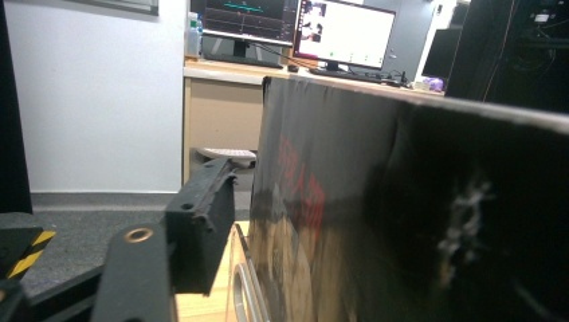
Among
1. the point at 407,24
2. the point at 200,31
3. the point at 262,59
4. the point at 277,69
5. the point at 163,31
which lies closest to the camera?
the point at 163,31

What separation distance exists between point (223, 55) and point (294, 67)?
1.328 feet

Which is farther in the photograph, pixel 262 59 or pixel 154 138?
pixel 262 59

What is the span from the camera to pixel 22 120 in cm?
121.8

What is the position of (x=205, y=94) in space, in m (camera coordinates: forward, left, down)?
(1.388, 0.376, -0.317)

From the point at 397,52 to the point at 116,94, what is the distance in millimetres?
2157

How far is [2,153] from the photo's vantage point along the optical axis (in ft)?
3.60

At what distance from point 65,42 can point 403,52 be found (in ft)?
7.67

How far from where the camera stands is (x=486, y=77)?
1.38m

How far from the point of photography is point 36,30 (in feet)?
3.65

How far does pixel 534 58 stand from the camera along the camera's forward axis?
50.10 inches

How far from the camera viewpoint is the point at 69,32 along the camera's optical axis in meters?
1.14

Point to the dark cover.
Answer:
(403, 215)

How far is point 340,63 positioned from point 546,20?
959 millimetres

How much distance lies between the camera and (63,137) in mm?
1287

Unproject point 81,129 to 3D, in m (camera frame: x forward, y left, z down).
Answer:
(1.291, 0.910, -0.141)

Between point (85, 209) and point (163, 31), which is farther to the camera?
point (85, 209)

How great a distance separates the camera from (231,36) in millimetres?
1652
